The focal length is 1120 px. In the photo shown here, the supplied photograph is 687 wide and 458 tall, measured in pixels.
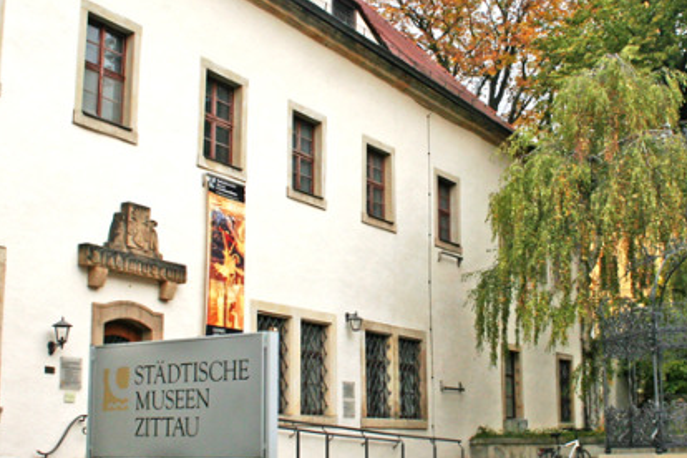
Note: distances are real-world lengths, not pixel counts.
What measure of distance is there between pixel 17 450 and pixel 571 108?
409 inches

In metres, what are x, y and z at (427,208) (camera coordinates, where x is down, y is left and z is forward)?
(-0.42, -1.70, 22.57)

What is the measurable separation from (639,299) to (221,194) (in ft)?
21.9

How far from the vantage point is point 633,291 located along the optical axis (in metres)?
17.5

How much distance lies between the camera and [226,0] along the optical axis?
17319 millimetres

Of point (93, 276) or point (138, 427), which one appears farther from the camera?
point (93, 276)

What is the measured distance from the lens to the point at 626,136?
1789 centimetres

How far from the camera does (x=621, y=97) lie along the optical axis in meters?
18.2

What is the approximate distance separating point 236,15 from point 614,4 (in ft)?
29.8

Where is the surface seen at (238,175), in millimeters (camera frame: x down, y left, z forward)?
(-813, 1571, 16933)

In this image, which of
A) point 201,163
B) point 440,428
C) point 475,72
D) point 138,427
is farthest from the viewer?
point 475,72

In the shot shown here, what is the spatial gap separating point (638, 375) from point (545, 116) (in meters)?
6.06

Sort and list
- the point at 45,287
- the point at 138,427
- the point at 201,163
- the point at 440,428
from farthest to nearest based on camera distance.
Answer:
1. the point at 440,428
2. the point at 201,163
3. the point at 45,287
4. the point at 138,427

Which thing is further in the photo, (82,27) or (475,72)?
(475,72)

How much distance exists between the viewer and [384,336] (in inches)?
808

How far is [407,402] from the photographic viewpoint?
21.0m

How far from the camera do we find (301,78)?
18.9m

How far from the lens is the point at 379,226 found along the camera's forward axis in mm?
20638

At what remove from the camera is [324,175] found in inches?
753

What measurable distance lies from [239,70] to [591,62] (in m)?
8.52

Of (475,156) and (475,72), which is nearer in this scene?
(475,156)

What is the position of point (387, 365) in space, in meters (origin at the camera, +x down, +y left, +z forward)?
(2.50, -0.81, 20.44)

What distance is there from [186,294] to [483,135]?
461 inches
